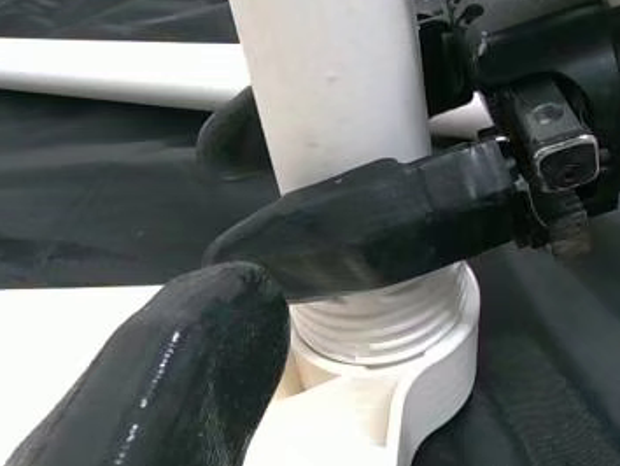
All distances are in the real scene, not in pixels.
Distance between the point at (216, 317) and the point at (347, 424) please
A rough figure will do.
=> 5 inches
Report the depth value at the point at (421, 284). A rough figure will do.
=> 7 inches
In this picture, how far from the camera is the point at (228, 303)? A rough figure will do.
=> 3 inches
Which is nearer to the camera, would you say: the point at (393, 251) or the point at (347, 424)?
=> The point at (393, 251)
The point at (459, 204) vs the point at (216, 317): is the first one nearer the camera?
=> Nope
